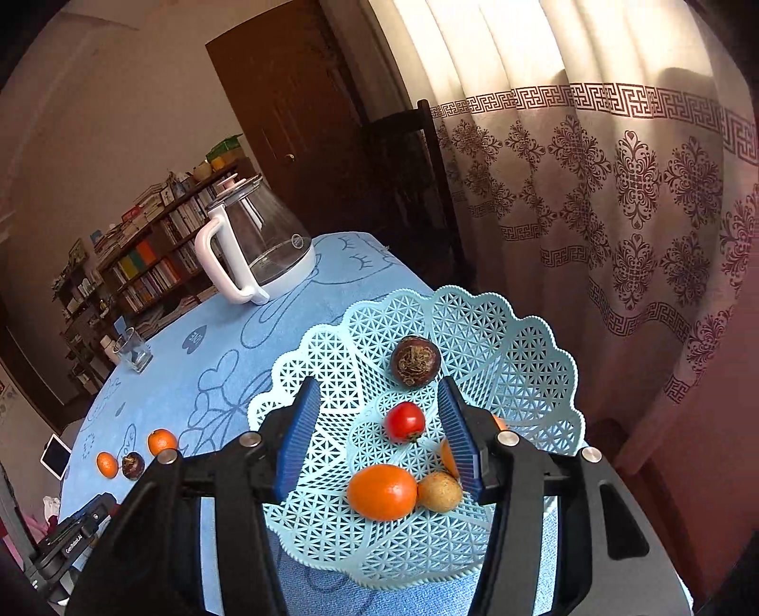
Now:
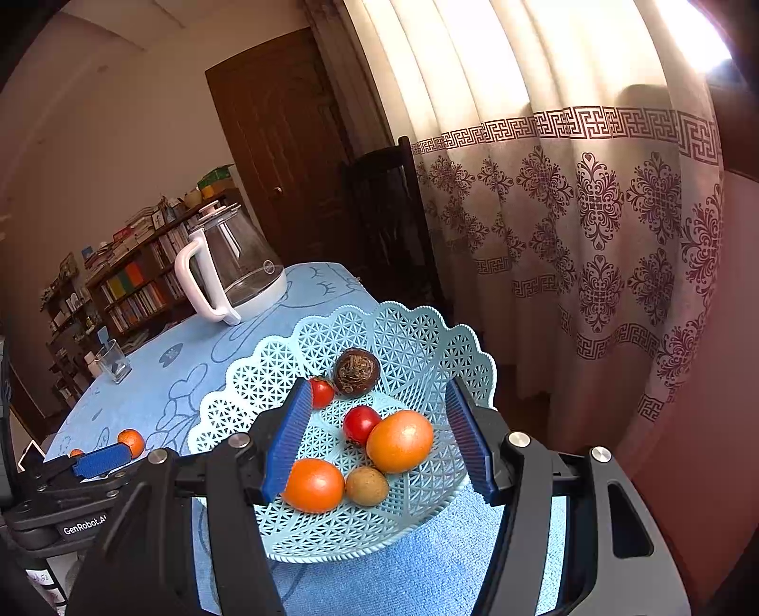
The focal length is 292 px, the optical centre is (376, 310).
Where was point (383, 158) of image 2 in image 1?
[401, 122]
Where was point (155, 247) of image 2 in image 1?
[166, 223]
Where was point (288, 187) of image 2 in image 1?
[300, 153]
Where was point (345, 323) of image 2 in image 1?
[399, 308]
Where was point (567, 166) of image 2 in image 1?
[605, 140]
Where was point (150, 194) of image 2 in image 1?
[157, 172]
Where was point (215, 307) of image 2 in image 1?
[241, 287]
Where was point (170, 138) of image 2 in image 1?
[173, 113]
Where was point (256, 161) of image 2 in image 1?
[265, 129]
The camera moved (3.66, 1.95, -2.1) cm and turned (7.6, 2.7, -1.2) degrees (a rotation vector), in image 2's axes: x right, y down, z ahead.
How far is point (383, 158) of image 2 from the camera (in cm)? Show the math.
Same point in image 1: (401, 122)
Lens distortion: too large to triangulate
Depth: about 107.3 cm
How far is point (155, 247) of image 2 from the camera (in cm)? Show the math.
Same point in image 1: (166, 223)
Lens distortion: too large to triangulate
Depth: about 164.7 cm
